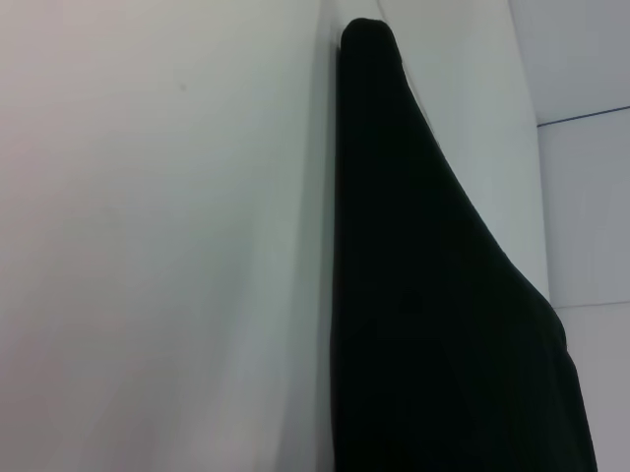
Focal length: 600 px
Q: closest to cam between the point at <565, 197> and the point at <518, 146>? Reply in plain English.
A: Of the point at <565, 197> and the point at <518, 146>, nearest the camera position is the point at <518, 146>.
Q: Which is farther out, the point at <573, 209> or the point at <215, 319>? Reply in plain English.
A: Ranking the point at <573, 209> and the point at <215, 319> by depth, the farther comes out as the point at <573, 209>.
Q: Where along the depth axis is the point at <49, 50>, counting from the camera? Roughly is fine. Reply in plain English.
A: The point at <49, 50> lies at roughly 0.12 meters from the camera.
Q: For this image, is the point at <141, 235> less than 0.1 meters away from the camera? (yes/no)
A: no
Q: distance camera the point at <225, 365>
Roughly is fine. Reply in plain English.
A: Relative to the camera, the point at <225, 365> sits at a depth of 0.16 meters.
